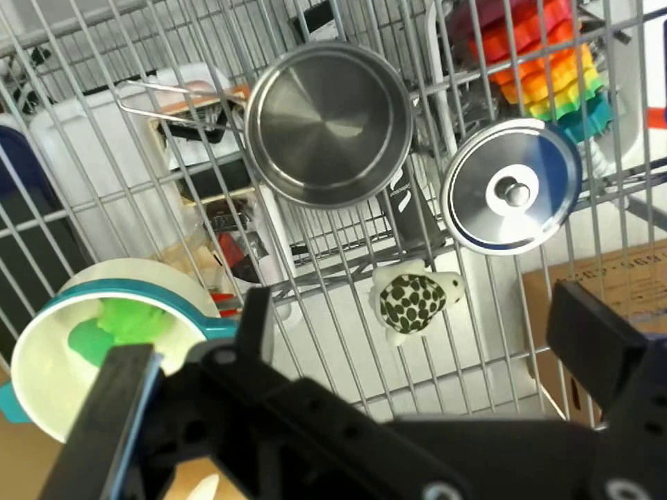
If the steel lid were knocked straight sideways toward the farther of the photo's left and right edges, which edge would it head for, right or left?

left

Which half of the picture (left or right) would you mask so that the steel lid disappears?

right

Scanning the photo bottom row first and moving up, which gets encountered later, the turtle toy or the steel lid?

the steel lid

